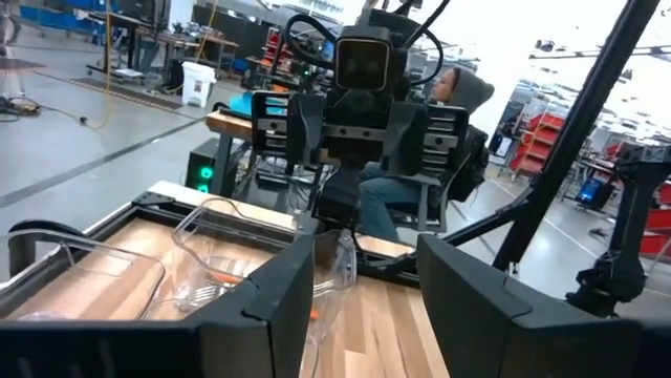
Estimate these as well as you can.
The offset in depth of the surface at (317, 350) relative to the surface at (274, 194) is -2.26 m.
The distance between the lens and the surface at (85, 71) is 4.82 m.
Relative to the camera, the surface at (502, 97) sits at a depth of 4.94 m.
